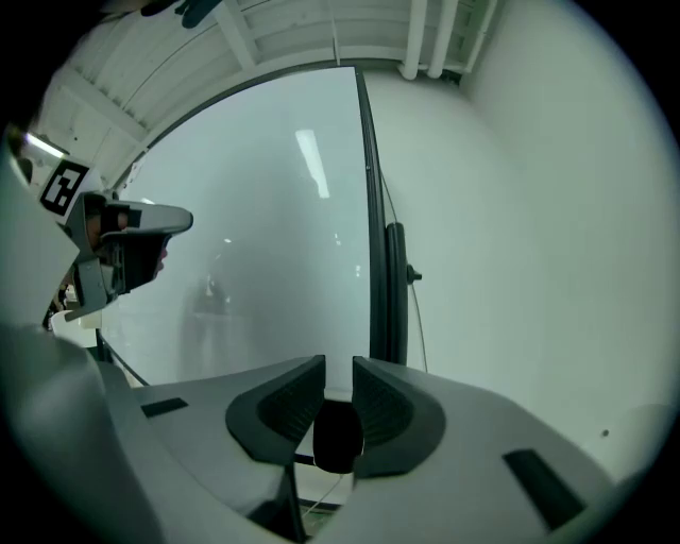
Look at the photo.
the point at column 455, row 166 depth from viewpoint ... 54 cm
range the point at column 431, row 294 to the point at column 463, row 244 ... 23 cm
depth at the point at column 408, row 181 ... 54 cm
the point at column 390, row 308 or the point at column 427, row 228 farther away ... The point at column 427, row 228
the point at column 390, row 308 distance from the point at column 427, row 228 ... 46 cm
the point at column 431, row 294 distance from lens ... 47 cm
